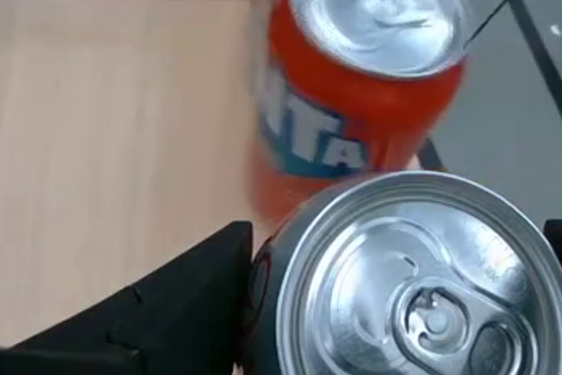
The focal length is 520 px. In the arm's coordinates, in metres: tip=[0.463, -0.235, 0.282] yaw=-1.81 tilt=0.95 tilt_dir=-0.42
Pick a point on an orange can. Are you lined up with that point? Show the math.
Orange can: at (361, 85)
Going straight down, the gripper lands at: (407, 240)
Error right in the image ≈ -0.006 m
Error up in the image ≈ 0.054 m
Image right, in the arm's axes = (cos(yaw), sin(yaw)) = (cos(-1.81), sin(-1.81)) = (-0.237, -0.972)
Image up, in the arm's axes = (-sin(yaw), cos(yaw)) = (0.972, -0.237)
Move = error right × image right + error up × image up = -0.006 × (-0.237, -0.972) + 0.054 × (0.972, -0.237) = (0.054, -0.007) m
Target = tip + move = (0.463, -0.235) + (0.054, -0.007) = (0.517, -0.242) m
Distance to move = √(0.054² + (-0.007)²) = 0.054 m
Lined up (within 0.02 m)? 0.054 ≥ 0.02, so no
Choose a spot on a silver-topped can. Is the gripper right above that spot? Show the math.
Silver-topped can: at (407, 308)
Going straight down, the gripper lands at: (407, 240)
Error right in the image ≈ -0.006 m
Error up in the image ≈ -0.019 m
Image right, in the arm's axes = (cos(yaw), sin(yaw)) = (cos(-1.81), sin(-1.81)) = (-0.237, -0.972)
Image up, in the arm's axes = (-sin(yaw), cos(yaw)) = (0.972, -0.237)
Move = error right × image right + error up × image up = -0.006 × (-0.237, -0.972) + (-0.019) × (0.972, -0.237) = (-0.017, 0.010) m
Target = tip + move = (0.463, -0.235) + (-0.017, 0.010) = (0.446, -0.225) m
Distance to move = √((-0.017)² + 0.010²) = 0.01972 m
Lined up (within 0.02 m)? 0.01972 < 0.02, so yes
